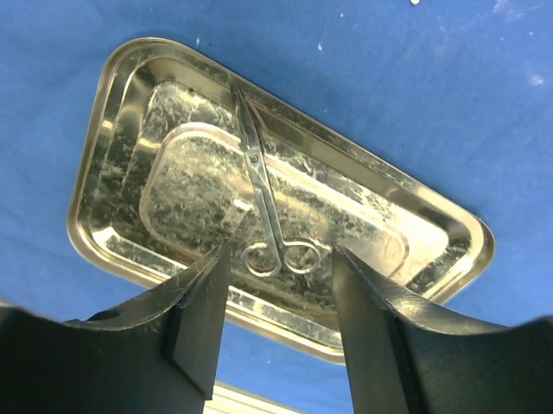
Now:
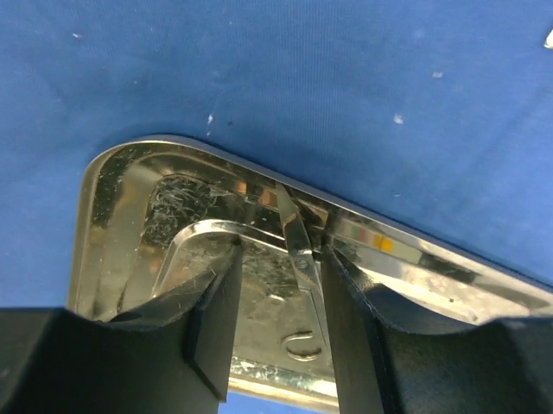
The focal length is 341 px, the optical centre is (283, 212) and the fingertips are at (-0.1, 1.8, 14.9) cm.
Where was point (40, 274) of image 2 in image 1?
[56, 172]
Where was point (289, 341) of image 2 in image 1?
[249, 252]
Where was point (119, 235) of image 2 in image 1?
[122, 134]
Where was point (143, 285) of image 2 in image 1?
[136, 184]
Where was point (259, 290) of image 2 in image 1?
[227, 195]
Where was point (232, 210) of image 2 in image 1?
[209, 115]
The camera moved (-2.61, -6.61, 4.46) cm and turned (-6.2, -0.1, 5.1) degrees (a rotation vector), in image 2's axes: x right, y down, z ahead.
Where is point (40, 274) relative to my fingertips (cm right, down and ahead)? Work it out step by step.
Same point in image 1: (56, 172)
Lens distortion: small
Without the rotation = (56, 172) rotated by (6.2, 0.1, -5.1) degrees = (49, 155)
Parallax in y = 155 - 274 = -119 px
Pixels from centre = 155 - 212 = -57 px
Depth = (focal length * move down - pixels from centre * move ahead) / parallax = (341 * (-6.61) - (-57) * 4.46) / (-119) = (-2254.01 - (-254.22)) / (-119) = -1999.79 / (-119) = 16.8 cm
Right of the camera: about -12.2 cm
Down from the camera: about 3.1 cm
Offset = (right, down, depth) - fingertips = (-12.2, 3.1, 16.8) - (-0.1, 1.8, 14.9) = (-12.1, 1.3, 1.9) cm
Would the fingertips close on that exact spot? no
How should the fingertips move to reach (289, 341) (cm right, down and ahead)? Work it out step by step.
Same point in image 1: (249, 252)
Lens distortion: small
Without the rotation = (249, 252) rotated by (6.2, 0.1, -5.1) degrees = (252, 218)
Parallax in y = 218 - 341 = -123 px
Pixels from centre = 218 - 212 = 6 px
Depth = (focal length * move down - pixels from centre * move ahead) / parallax = (341 * (-6.61) - 6 * 4.46) / (-123) = (-2254.01 - 26.76) / (-123) = -2280.77 / (-123) = 18.5 cm
Right of the camera = (x - centre x) * depth / focal length = (289 - 283) * 18.5 / 341 = 0.3 cm
Down from the camera = (y - centre y) * depth / focal length = (341 - 212) * 18.5 / 341 = 7.0 cm
Offset = (right, down, depth) - fingertips = (0.3, 7.0, 18.5) - (-0.1, 1.8, 14.9) = (0.4, 5.2, 3.6) cm
Would the fingertips close on that exact spot? no
